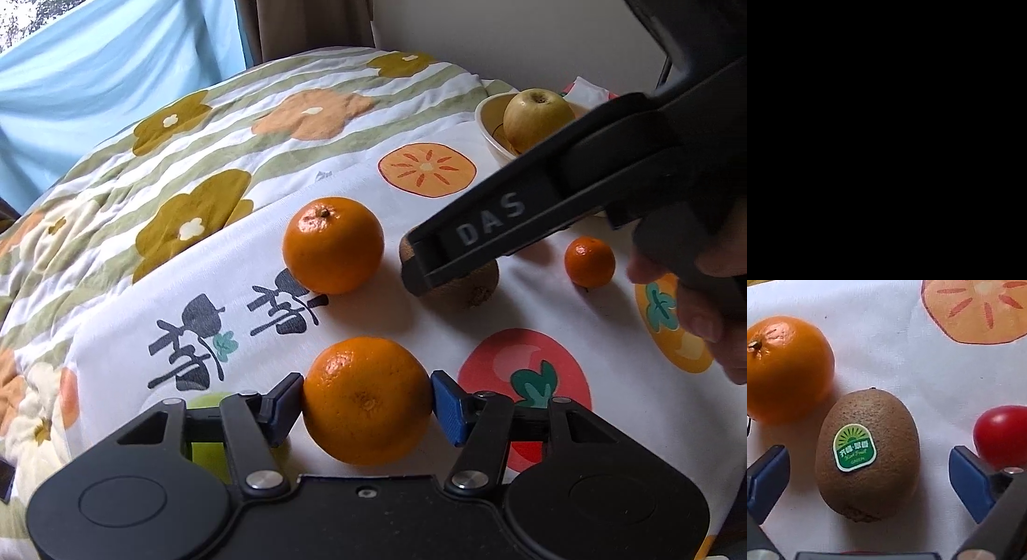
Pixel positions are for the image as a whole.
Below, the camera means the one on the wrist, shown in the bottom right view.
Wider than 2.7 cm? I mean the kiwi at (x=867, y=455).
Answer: Yes
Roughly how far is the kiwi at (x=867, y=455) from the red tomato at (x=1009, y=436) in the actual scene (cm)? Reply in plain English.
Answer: They're about 6.4 cm apart.
